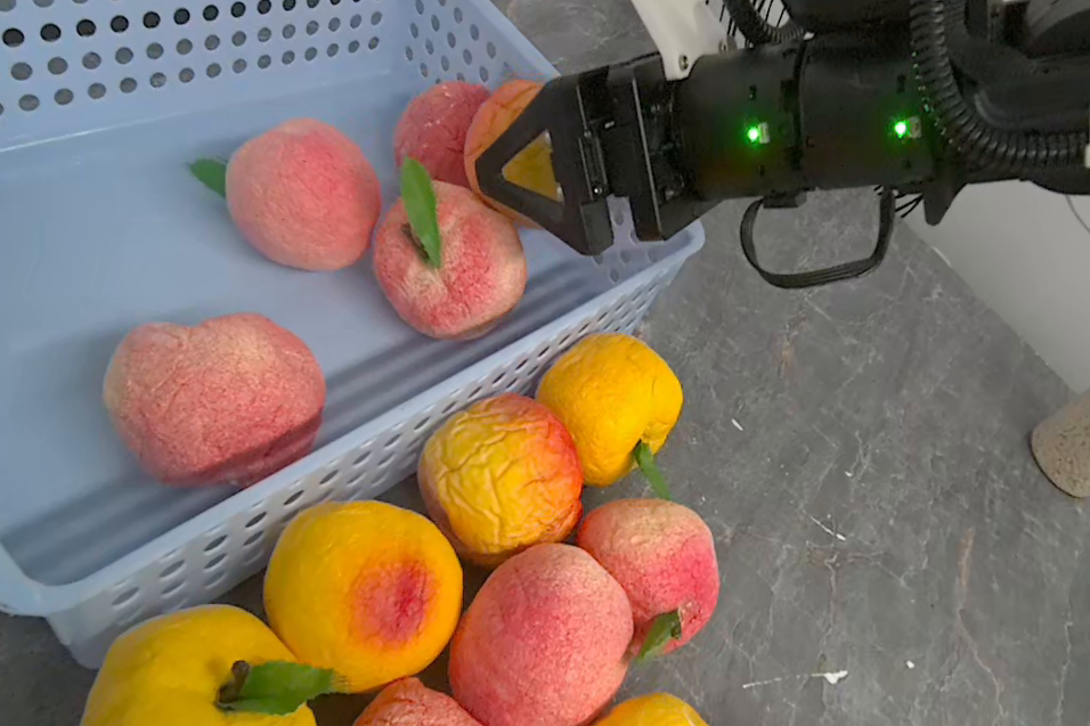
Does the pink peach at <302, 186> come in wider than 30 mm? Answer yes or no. yes
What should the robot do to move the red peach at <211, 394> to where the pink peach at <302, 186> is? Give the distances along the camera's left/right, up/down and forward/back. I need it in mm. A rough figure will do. right 2 mm, up 93 mm, forward 68 mm
